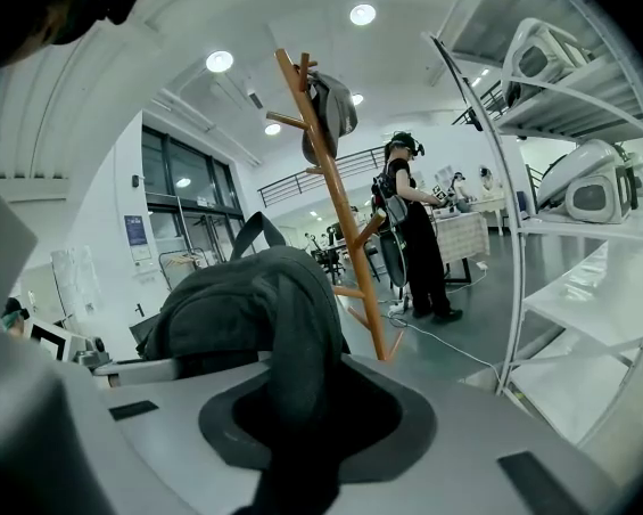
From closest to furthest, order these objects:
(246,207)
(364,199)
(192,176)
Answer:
(192,176) < (246,207) < (364,199)

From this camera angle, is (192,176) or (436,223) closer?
(436,223)

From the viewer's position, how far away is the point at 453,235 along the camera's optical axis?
1.38 m

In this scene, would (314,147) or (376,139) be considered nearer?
(314,147)

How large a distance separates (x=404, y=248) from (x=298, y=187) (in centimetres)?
570.1

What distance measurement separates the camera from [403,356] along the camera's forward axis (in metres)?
1.00

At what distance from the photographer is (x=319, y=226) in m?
6.31

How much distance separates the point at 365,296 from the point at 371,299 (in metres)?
0.01

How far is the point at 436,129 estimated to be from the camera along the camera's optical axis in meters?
3.85

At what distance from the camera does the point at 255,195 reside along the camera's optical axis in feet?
19.11

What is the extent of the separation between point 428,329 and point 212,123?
234.21 inches

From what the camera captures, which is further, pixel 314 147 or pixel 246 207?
pixel 246 207

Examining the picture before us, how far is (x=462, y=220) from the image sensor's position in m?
1.34

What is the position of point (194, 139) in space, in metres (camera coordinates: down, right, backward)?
(-3.110, -3.261, -3.366)

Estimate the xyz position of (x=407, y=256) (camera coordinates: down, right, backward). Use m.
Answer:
(-0.011, 0.681, -1.269)

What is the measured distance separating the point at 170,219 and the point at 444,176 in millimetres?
6668

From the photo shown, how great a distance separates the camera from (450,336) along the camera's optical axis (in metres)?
0.97

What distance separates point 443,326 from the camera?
110.5cm

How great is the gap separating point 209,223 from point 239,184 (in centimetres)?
214.7

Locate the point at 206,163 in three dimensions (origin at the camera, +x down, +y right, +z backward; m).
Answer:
(-2.818, -3.354, -4.179)

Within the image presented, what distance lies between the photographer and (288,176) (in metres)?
6.08

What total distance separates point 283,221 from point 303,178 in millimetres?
1769

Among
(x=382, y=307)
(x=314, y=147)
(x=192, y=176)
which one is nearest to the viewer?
(x=314, y=147)
